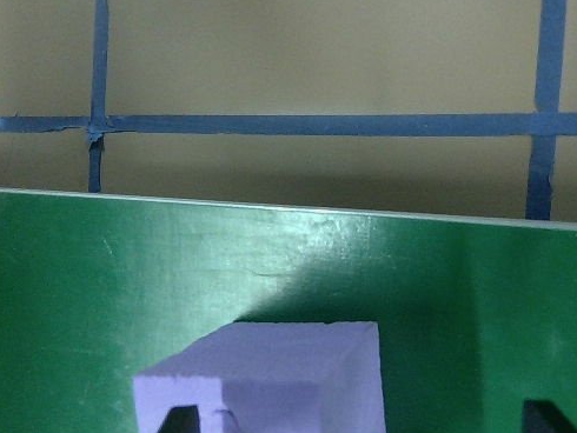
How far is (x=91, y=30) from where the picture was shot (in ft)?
1.074

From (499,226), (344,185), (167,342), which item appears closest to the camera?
(499,226)

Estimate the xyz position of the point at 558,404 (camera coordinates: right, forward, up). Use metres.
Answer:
(0.083, 0.162, -0.058)

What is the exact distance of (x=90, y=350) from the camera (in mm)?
225

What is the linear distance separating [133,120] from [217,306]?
15.7 centimetres

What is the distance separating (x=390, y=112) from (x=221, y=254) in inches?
4.39

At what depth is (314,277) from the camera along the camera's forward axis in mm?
189

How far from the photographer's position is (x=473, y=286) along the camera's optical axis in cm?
17.0

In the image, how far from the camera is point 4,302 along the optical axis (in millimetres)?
241

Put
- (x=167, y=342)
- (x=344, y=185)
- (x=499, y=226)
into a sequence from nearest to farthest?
(x=499, y=226) → (x=167, y=342) → (x=344, y=185)

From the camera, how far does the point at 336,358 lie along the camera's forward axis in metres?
0.156

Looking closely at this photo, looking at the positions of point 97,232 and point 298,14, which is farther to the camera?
point 298,14

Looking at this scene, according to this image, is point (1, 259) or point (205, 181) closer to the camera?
point (1, 259)

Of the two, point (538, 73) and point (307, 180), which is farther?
point (307, 180)

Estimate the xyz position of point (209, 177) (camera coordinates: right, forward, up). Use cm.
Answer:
(-4.3, 29.9, 2.1)

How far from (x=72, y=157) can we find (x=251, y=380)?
237mm

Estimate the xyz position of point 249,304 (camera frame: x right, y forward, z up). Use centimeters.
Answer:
(-1.4, 19.9, -3.2)

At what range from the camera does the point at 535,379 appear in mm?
164

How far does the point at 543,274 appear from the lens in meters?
0.162

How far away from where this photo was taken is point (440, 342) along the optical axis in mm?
174

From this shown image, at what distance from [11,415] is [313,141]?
18.5 cm

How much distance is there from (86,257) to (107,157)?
0.384 ft

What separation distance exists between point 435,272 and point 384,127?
104mm
